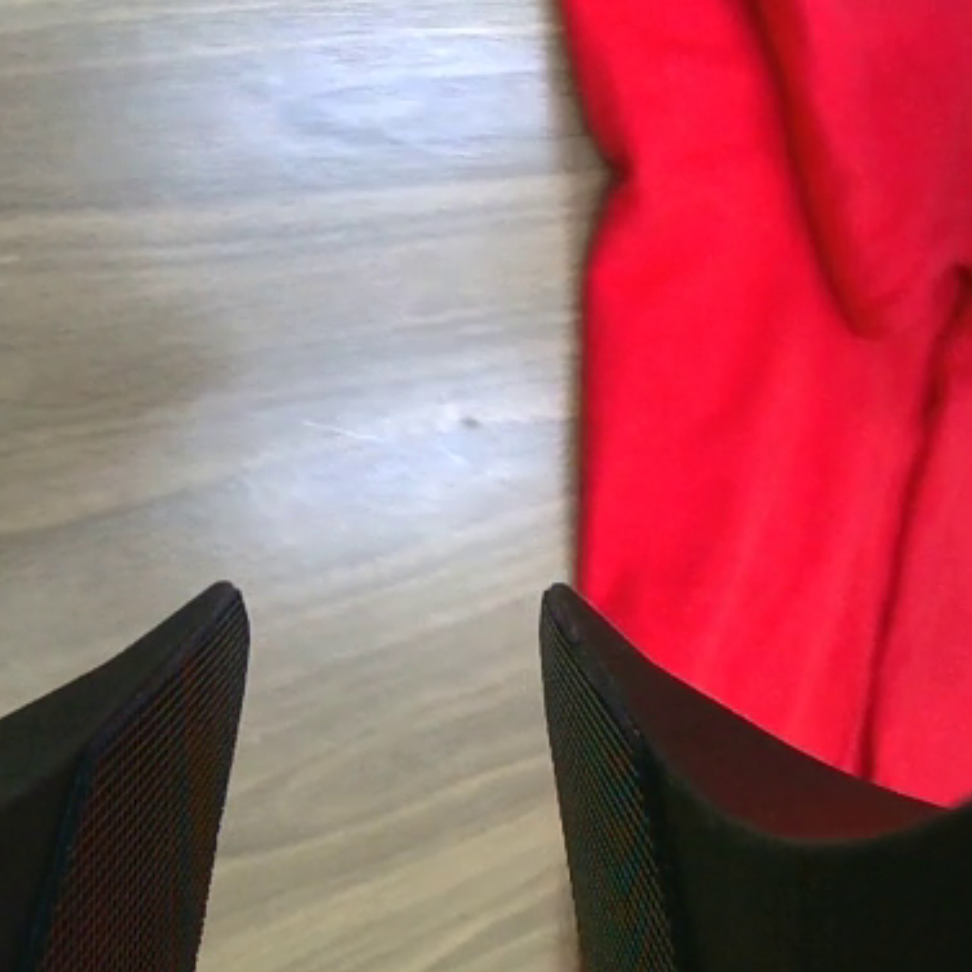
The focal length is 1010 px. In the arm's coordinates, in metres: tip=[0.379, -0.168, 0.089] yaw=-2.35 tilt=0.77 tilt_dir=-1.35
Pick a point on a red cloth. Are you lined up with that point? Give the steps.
Red cloth: at (877, 73)
Going straight down, the gripper lands at: (243, 499)
Gap right in the image ≈ 0.161 m
Gap up in the image ≈ 0.092 m
Image right, in the arm's axes = (cos(yaw), sin(yaw)) = (cos(-2.35), sin(-2.35)) = (-0.703, -0.711)
Image up, in the arm's axes = (-sin(yaw), cos(yaw)) = (0.711, -0.703)
Move = gap right × image right + gap up × image up = 0.161 × (-0.703, -0.711) + 0.092 × (0.711, -0.703) = (-0.048, -0.179) m
Goal = tip + move = (0.379, -0.168) + (-0.048, -0.179) = (0.331, -0.347) m
Distance to move = √((-0.048)² + (-0.179)²) = 0.185 m
Lined up (within 0.02 m)? 0.185 ≥ 0.02, so no
